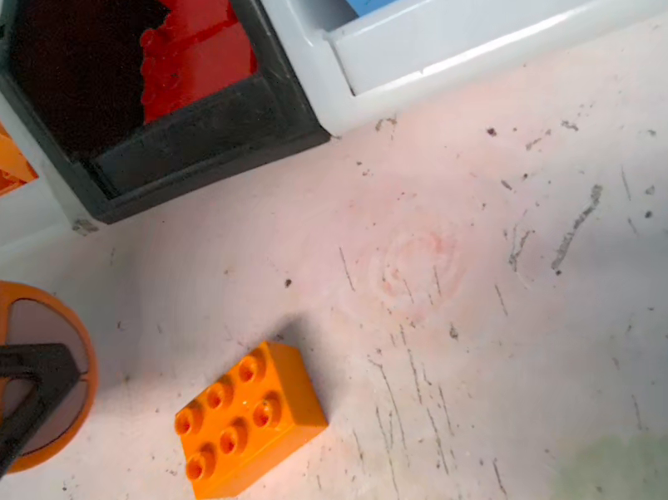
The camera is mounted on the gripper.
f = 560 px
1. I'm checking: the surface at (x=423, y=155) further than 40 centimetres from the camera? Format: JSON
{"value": false}
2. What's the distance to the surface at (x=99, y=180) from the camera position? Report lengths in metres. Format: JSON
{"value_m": 0.247}
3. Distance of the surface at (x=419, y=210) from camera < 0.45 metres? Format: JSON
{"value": true}
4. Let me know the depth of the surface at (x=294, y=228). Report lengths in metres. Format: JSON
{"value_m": 0.236}
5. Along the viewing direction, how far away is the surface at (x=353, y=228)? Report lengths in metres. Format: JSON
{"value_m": 0.218}
